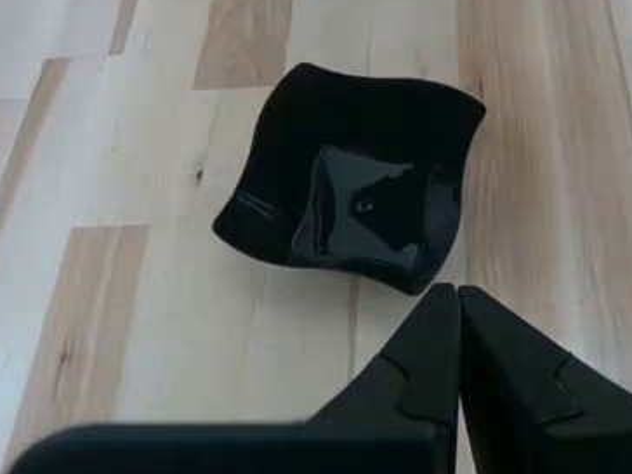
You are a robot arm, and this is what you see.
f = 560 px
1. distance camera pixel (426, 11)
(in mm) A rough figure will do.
approx. 283 millimetres
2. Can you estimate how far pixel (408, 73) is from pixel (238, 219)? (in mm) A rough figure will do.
approx. 112 millimetres
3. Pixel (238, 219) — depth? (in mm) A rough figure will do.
approx. 232 millimetres
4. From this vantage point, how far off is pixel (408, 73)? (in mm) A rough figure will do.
approx. 270 millimetres
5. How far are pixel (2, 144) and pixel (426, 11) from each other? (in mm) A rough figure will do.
approx. 225 millimetres
